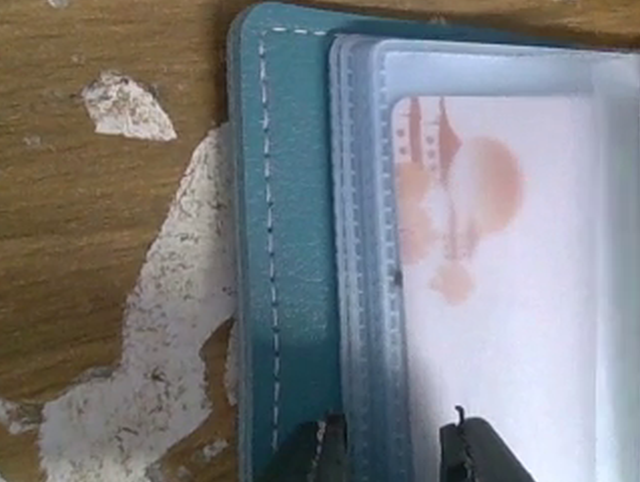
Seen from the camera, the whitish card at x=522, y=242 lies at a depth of 10 centimetres.
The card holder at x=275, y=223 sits 9 centimetres from the camera.
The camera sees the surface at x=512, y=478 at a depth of 8 centimetres.
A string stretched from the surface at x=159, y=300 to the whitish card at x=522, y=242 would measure 5 centimetres.
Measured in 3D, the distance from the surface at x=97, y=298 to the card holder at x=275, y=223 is 2 centimetres.
